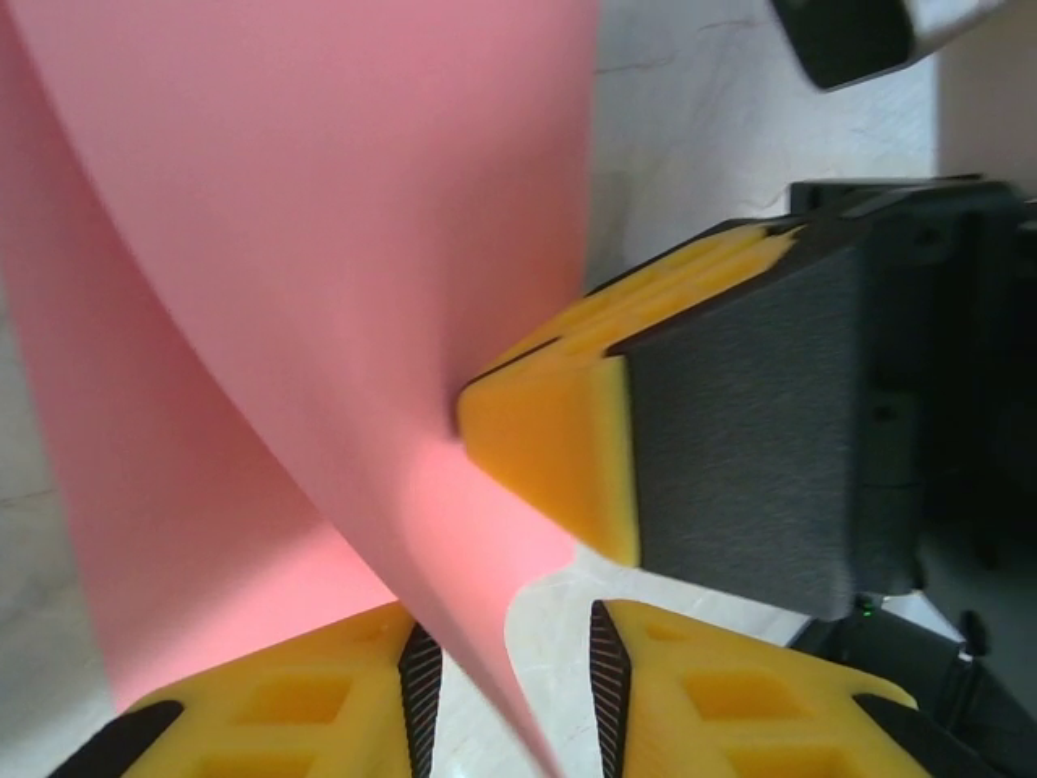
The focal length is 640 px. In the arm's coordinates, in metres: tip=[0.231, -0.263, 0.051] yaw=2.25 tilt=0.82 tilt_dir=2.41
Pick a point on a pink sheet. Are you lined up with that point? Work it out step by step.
Pink sheet: at (341, 185)
Spot straight below the gripper: (372, 541)
Offset right in the image ≈ -0.002 m
Offset up in the image ≈ 0.062 m
Image right, in the arm's axes = (cos(yaw), sin(yaw)) = (cos(2.25), sin(2.25)) = (-0.628, 0.778)
Image up, in the arm's axes = (-sin(yaw), cos(yaw)) = (-0.778, -0.628)
Move = offset right × image right + offset up × image up = -0.002 × (-0.628, 0.778) + 0.062 × (-0.778, -0.628) = (-0.047, -0.040) m
New position = tip + move = (0.231, -0.263) + (-0.047, -0.040) = (0.184, -0.303) m
Distance to move = √((-0.047)² + (-0.040)²) = 0.062 m
Lined up (within 0.02 m)? 0.062 ≥ 0.02, so no
